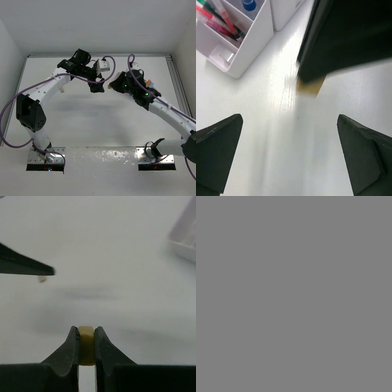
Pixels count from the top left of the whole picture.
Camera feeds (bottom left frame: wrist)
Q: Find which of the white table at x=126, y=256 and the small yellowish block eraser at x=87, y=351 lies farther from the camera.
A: The white table.
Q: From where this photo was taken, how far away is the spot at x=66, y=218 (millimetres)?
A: 504 mm.
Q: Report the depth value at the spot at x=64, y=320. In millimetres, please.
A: 462 mm.
